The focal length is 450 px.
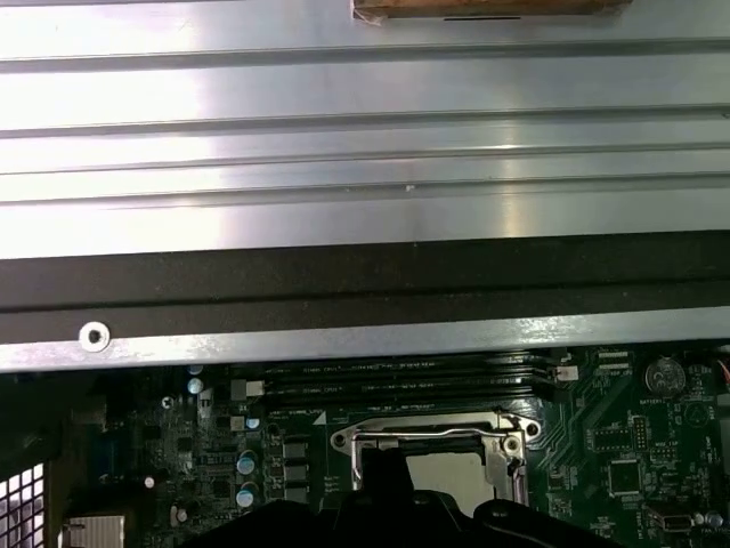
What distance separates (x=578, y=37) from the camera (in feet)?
0.859

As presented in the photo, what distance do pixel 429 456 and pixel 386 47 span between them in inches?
8.73

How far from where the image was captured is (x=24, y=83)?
24.9 centimetres

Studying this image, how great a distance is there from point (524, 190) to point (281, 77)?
154 mm

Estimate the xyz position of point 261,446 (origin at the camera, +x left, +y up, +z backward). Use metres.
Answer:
(0.050, -0.080, -0.216)

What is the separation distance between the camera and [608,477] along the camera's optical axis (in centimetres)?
21.9

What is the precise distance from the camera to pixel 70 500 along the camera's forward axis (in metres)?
0.189

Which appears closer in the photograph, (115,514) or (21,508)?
(21,508)

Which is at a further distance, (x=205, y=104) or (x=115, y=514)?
(x=205, y=104)

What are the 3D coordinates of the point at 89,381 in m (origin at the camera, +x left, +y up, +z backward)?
(0.118, -0.044, -0.191)

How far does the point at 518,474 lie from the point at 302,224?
0.169m

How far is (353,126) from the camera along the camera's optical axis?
259 mm

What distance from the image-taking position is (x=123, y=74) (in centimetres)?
25.2

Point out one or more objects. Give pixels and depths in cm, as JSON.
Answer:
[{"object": "socket", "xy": [440, 456], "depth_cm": 20.9}]

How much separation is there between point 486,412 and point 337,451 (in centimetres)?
7.5

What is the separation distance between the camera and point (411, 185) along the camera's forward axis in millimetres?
260

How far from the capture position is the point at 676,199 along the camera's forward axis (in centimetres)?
26.3

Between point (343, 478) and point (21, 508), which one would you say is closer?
point (21, 508)
